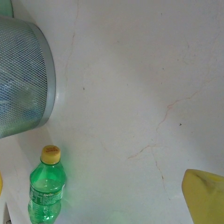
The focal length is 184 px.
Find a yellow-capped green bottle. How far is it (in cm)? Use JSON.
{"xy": [48, 187], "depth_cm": 28.9}
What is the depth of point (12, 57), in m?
0.258
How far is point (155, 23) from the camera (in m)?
0.172
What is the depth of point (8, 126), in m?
0.289
